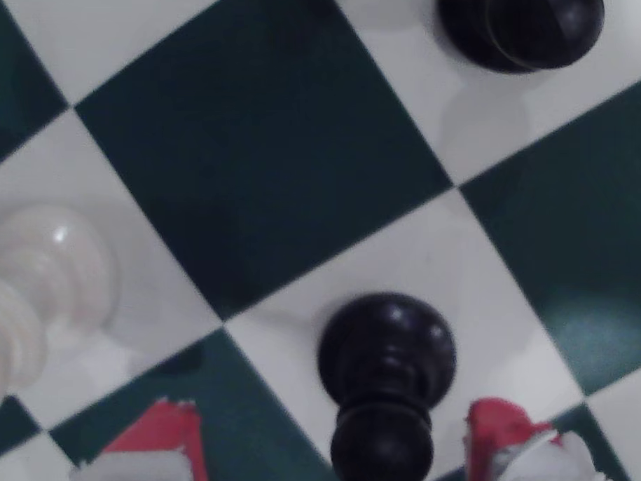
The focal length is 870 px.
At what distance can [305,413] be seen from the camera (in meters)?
0.12

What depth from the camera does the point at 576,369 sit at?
11.7cm

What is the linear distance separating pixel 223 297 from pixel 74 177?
2.7 cm

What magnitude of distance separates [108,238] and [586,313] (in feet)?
0.22

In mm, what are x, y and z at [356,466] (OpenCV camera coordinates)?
(4, 26, 97)

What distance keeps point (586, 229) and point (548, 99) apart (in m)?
0.02

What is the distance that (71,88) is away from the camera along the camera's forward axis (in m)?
0.11

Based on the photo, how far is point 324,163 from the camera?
111 millimetres

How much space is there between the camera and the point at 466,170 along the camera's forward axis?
0.11 meters

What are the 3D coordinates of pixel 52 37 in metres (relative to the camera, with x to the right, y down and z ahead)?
(-0.037, -0.028, 0.109)

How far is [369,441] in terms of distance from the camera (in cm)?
9.7

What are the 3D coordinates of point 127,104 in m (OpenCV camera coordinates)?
(-0.026, -0.018, 0.111)

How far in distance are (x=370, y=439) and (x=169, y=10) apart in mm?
59

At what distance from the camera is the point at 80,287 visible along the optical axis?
0.368 ft

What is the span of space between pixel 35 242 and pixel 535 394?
7.3 centimetres

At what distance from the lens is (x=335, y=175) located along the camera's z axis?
112 millimetres

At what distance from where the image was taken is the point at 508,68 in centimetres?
10.0

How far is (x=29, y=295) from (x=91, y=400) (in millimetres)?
28
